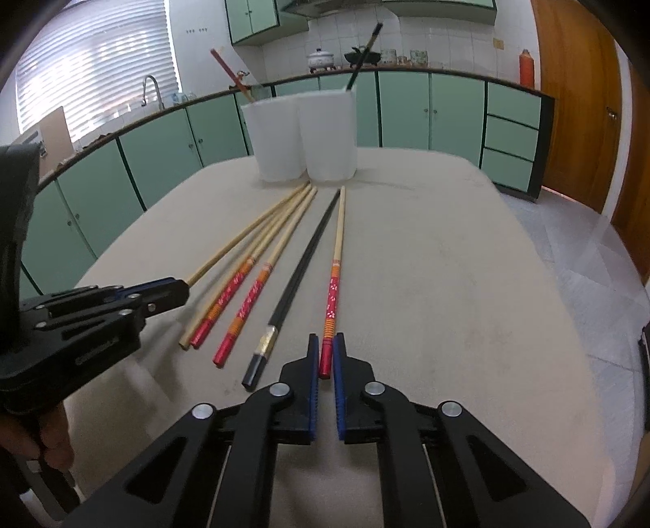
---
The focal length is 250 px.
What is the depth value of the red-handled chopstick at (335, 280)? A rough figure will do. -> The distance from the camera to the red-handled chopstick at (335, 280) is 17 centimetres.
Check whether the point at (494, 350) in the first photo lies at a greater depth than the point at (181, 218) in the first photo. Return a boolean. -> False
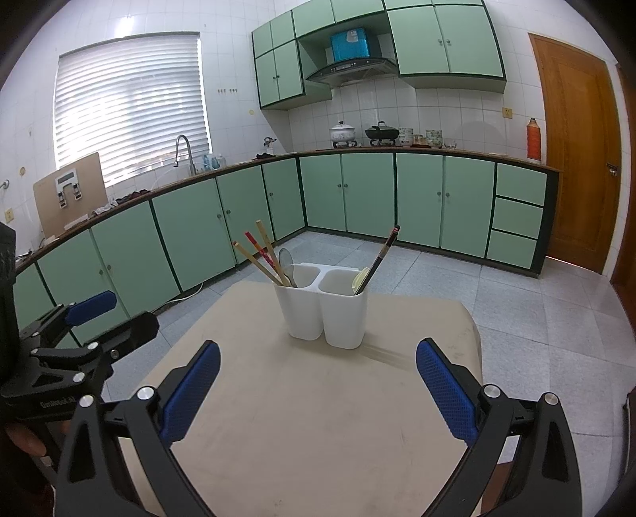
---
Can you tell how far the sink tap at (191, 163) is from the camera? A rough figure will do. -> Measured from the camera, the sink tap at (191, 163) is 170 centimetres away.
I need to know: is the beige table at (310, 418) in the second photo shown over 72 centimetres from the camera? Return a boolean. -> False
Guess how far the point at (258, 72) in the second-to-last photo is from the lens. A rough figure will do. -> As far as I can tell, the point at (258, 72) in the second-to-last photo is 196 centimetres from the camera.
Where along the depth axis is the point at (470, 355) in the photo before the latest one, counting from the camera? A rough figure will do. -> Looking through the camera, the point at (470, 355) in the photo before the latest one is about 12 centimetres away.
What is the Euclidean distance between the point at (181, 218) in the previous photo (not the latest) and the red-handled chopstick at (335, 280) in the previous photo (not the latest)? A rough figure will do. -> From the point at (181, 218) in the previous photo (not the latest) to the red-handled chopstick at (335, 280) in the previous photo (not the latest) it is 26 centimetres.
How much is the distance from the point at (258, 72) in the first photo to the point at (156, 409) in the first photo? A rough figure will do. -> The point at (258, 72) in the first photo and the point at (156, 409) in the first photo sit about 301 centimetres from each other.
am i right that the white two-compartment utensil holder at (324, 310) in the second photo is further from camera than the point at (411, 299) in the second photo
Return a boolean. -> False
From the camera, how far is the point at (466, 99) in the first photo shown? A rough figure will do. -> Measured from the camera, the point at (466, 99) in the first photo shown is 105 centimetres away.
